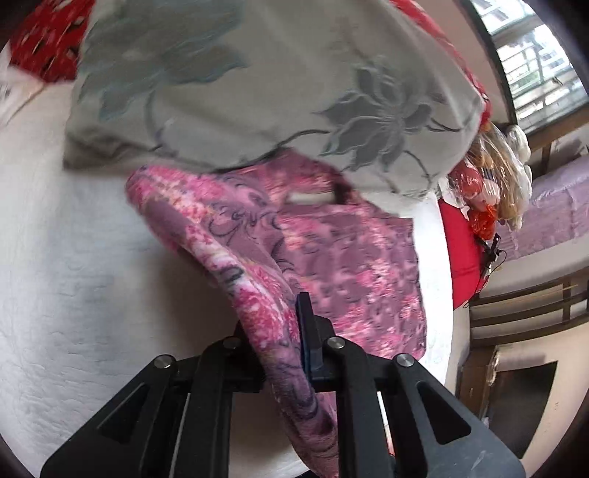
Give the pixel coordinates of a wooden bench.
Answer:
[533,294]

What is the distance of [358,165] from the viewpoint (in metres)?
0.299

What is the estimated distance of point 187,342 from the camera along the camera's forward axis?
0.582 ft

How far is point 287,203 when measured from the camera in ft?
0.818

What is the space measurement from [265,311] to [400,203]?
1.442 ft

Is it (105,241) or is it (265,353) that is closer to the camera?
(265,353)

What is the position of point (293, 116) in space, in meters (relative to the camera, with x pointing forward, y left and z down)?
(0.210, -0.007, -0.130)

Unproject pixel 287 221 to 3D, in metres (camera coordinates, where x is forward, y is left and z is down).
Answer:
(0.234, -0.001, -0.020)

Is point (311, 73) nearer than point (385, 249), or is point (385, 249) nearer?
point (311, 73)

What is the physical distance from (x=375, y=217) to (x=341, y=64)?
22.0 centimetres

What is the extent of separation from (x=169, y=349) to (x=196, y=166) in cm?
17.6

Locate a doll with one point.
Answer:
(482,191)

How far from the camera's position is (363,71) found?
0.185m

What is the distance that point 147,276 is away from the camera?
0.173 m

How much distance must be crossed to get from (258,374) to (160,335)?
0.478ft

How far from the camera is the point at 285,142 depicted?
233mm

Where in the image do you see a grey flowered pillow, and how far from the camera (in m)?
(257, 92), 0.177 m

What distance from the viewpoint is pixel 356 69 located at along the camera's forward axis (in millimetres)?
183

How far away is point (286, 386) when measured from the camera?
0.216 feet

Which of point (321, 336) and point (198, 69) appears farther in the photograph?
point (198, 69)

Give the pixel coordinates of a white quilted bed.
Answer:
(73, 276)
